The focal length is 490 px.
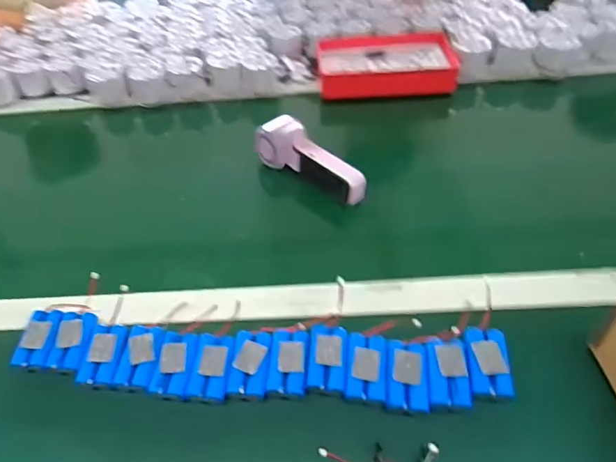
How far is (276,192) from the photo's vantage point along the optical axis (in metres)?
0.718

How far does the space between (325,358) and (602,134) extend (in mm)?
913

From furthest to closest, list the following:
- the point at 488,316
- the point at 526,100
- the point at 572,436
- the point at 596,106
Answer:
1. the point at 596,106
2. the point at 526,100
3. the point at 488,316
4. the point at 572,436

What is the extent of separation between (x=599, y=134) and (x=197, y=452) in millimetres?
1041

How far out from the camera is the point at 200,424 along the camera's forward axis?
1.457ft

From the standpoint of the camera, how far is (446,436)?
433mm

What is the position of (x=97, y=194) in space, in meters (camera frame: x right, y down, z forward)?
(-0.625, -0.109, 1.416)

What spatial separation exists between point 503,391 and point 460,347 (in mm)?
52

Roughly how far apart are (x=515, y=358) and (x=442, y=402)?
0.085m

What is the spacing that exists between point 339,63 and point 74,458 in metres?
0.737

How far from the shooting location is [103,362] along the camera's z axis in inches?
18.16

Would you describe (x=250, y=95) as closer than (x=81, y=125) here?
Yes

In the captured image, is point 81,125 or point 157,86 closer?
point 157,86

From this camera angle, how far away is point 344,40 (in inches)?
35.34

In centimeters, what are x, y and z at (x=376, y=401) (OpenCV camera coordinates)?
(6.0, 15.2, 44.1)

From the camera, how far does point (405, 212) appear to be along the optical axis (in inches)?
51.09

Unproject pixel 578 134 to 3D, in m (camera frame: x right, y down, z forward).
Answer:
(0.560, -0.199, 1.108)

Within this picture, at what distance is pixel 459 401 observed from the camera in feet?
1.452

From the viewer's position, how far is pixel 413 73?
811 millimetres

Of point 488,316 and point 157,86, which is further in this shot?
point 157,86

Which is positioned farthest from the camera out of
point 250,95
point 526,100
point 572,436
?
point 526,100

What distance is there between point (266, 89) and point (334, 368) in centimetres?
52.3

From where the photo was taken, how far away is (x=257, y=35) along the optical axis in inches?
34.76
